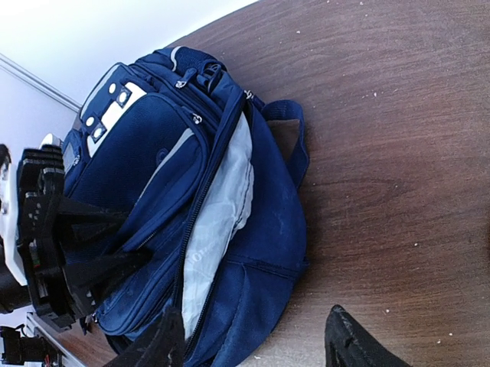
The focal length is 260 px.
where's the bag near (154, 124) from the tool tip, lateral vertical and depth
9.8 cm to the left, 4.2 cm up, 18.6 cm forward

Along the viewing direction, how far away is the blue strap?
roughly 29.3 cm

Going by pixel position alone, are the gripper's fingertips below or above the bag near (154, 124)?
below

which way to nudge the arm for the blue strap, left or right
right

